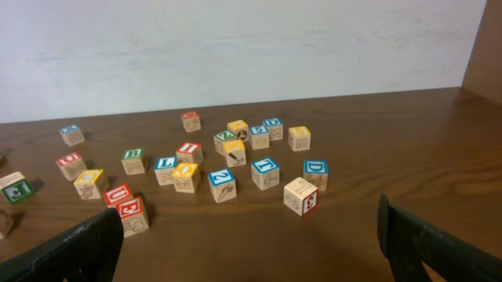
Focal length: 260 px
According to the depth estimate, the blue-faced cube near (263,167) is 35cm from the camera.
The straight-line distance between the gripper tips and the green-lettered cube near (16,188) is 42cm.
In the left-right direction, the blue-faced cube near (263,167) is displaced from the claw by 2cm right.
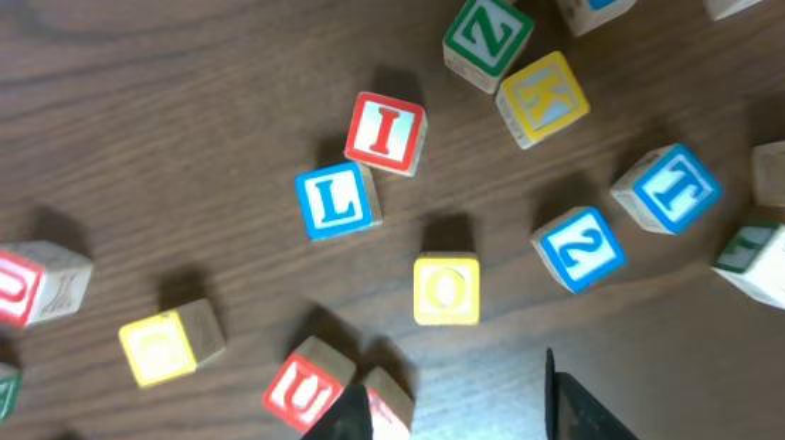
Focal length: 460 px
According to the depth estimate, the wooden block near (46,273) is 21cm from the camera.
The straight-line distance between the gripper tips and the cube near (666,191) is 16cm.
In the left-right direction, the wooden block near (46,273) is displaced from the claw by 19cm left.
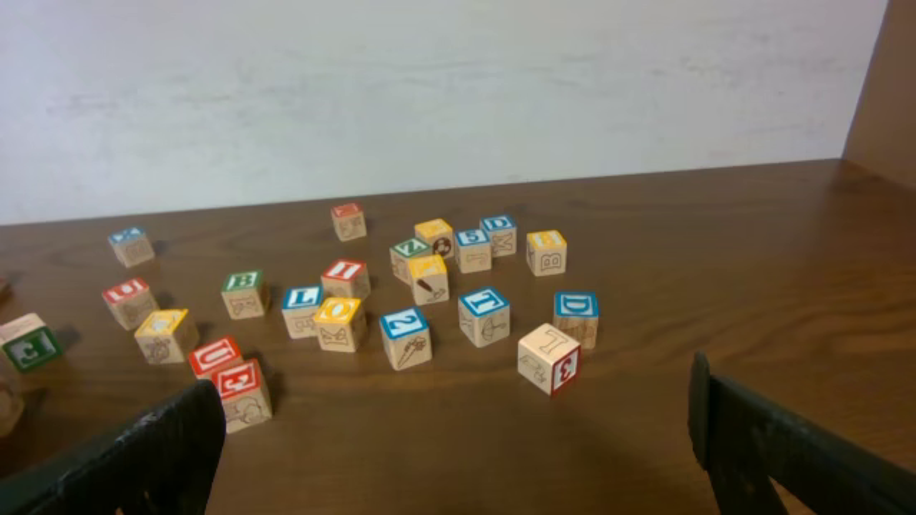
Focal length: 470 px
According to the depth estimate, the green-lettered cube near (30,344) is 36cm from the camera.
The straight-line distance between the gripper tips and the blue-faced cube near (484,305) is 26cm.
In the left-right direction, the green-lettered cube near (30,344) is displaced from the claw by 33cm left.
